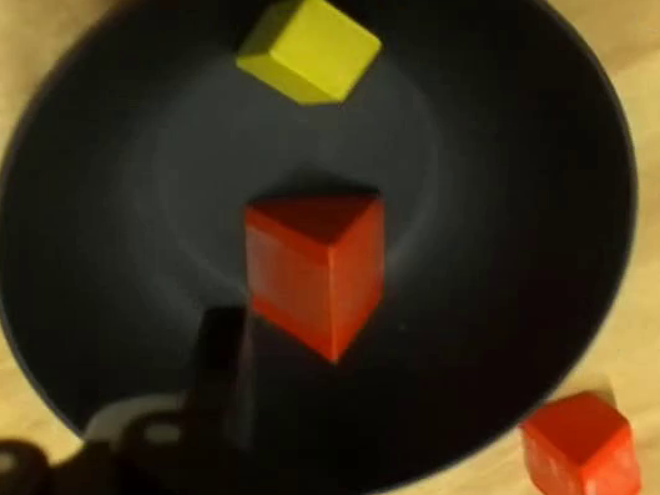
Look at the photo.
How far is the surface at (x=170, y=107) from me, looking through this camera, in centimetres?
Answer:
27.7cm
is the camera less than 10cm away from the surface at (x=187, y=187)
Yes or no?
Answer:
No
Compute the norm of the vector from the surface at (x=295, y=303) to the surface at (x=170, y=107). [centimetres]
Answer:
7.0cm
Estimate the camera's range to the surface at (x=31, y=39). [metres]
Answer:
0.267m
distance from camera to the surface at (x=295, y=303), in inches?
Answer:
11.1in
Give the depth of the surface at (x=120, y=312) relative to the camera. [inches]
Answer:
10.9in
